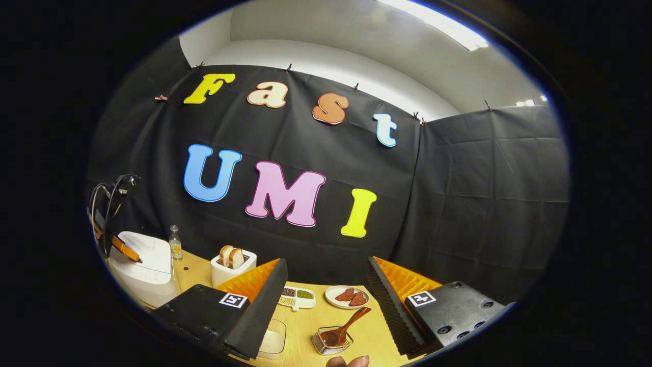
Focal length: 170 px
Compute the norm of the vector from the spot at 243,169 to the spot at 291,131.
[A] 87.5 cm
[B] 54.1 cm
[C] 33.4 cm
[D] 20.6 cm
[C] 33.4 cm
Tell me whether the spot at 435,114 is closer to the camera than the spot at 433,230.
[A] No
[B] Yes
[A] No
In three-dimensional space, how far apart are the spot at 435,114 and the spot at 241,121?
[A] 39.0 cm
[B] 177.1 cm
[C] 83.1 cm
[B] 177.1 cm
What is the direct line distance between the spot at 195,238 and the spot at 372,140?
[A] 123.3 cm
[B] 416.2 cm
[C] 226.5 cm
[A] 123.3 cm
Along the viewing direction, how far away is the spot at 241,121?
[A] 73.9 cm
[B] 36.9 cm
[C] 18.4 cm
[A] 73.9 cm
